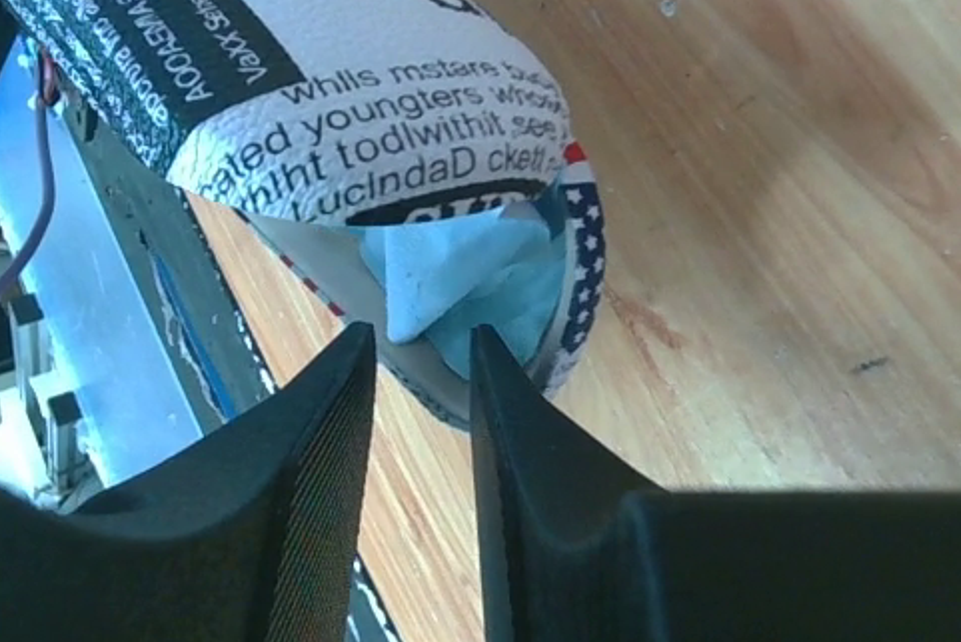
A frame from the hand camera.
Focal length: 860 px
Operator: Estimate the distance between the camera and the light blue cloth at (470, 269). Answer in cm.
Robot: 14cm
